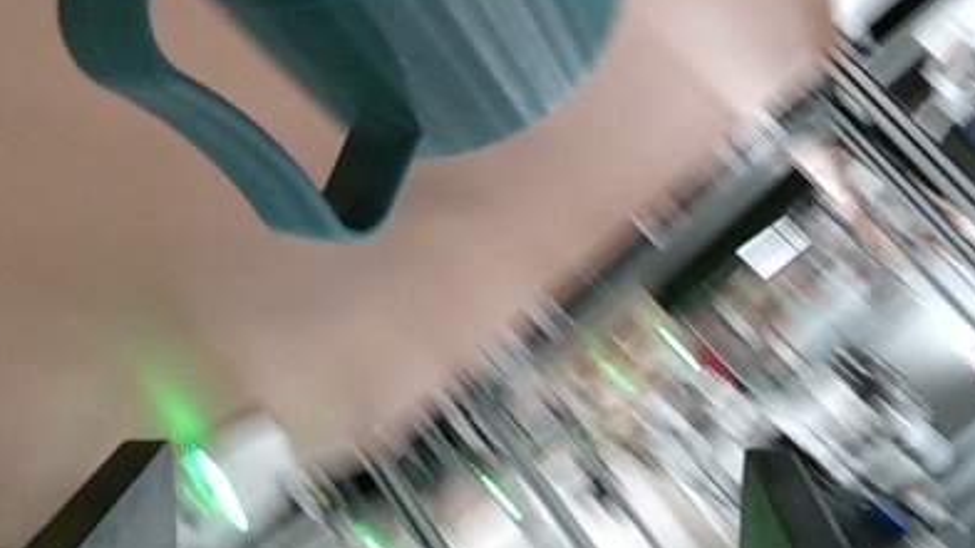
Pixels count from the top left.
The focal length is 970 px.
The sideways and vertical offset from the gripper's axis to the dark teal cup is 0.1 inches left and 3.1 inches up.
